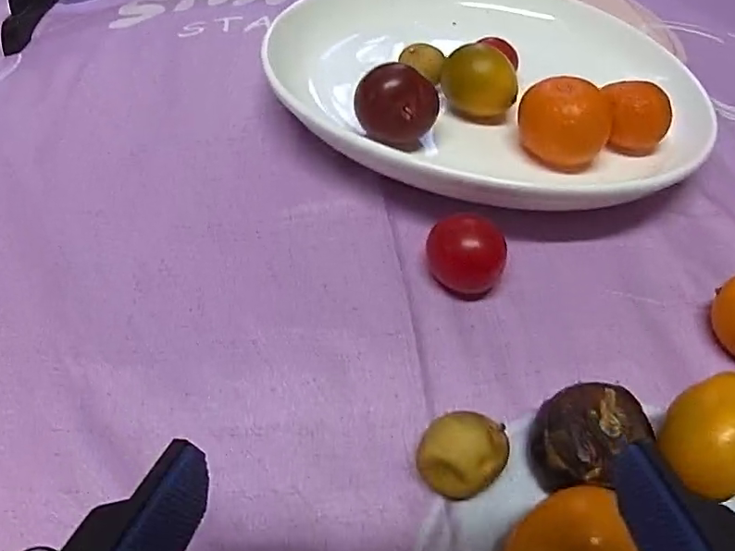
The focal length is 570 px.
I need to know which of the orange fruit at pixel (565, 120) and the plate at pixel (343, 28) is farther from the camera.
The plate, I'd say.
For my lab report, what is the width of the red cherry tomato at pixel (467, 245)? [meters]
0.03 meters or so.
